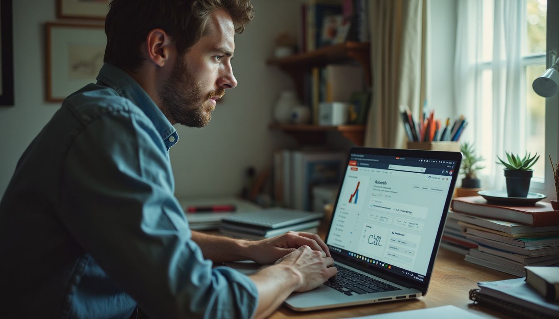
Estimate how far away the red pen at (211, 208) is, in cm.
196.8
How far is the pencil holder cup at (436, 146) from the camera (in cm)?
143.4
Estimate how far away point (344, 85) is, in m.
2.006
